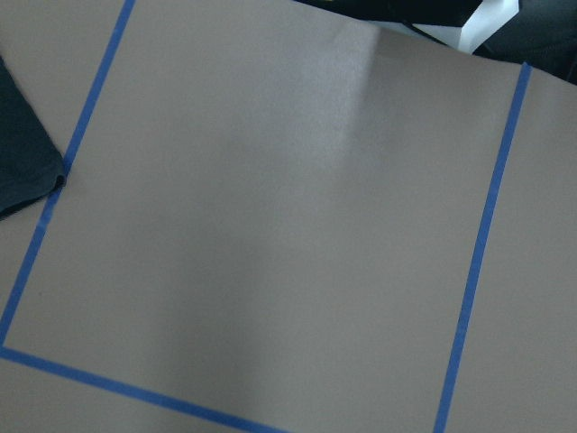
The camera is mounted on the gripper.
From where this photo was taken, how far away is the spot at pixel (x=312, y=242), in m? Around 0.391 m.
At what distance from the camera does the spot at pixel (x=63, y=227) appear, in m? It's about 0.383 m away.
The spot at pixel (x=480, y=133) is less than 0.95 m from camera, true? yep
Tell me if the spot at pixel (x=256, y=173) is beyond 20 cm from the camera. yep
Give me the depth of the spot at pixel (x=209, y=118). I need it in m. The spot at pixel (x=209, y=118) sits about 0.403 m away.
